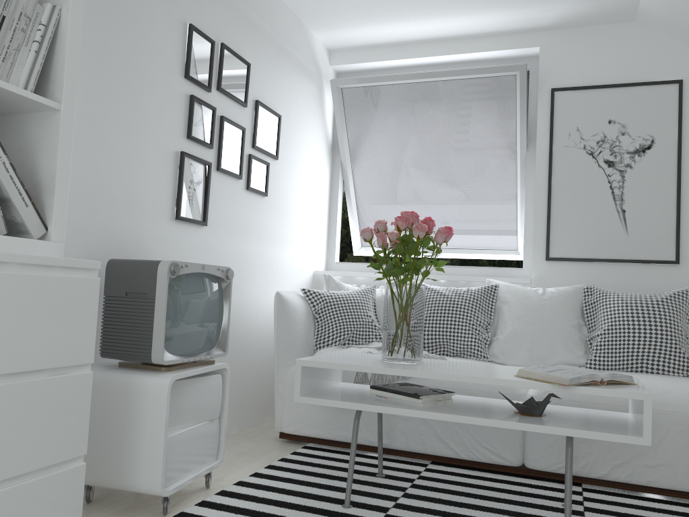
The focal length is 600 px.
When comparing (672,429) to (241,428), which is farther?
(241,428)

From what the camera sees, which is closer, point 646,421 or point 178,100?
point 646,421

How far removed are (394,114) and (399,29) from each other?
544 mm

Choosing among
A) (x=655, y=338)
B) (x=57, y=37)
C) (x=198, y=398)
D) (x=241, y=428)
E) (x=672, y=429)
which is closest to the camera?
(x=57, y=37)

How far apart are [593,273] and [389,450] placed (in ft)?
5.49

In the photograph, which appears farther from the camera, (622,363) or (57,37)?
(622,363)

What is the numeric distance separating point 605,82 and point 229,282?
8.72 ft

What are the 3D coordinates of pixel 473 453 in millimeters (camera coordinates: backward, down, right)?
(-2674, 873, 577)

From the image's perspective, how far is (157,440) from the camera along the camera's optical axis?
6.29ft

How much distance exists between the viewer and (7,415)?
1.36 m

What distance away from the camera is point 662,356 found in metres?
2.85

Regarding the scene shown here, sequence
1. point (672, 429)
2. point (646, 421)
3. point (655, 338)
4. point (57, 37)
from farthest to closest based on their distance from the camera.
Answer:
point (655, 338) → point (672, 429) → point (646, 421) → point (57, 37)

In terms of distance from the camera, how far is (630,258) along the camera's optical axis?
3.48 meters

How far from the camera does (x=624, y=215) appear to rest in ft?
11.5

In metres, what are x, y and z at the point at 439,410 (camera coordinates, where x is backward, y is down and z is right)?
(-2.11, 0.54, 0.33)

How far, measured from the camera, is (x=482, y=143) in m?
3.97

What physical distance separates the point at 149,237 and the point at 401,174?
2.22 metres

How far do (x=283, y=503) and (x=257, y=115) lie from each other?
79.3 inches

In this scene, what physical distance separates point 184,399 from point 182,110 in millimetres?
1298

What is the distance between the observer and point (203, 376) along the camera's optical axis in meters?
2.21

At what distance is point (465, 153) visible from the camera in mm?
4042

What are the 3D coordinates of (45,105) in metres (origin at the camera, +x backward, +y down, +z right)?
(-1.61, -0.41, -0.81)

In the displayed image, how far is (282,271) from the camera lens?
364 cm
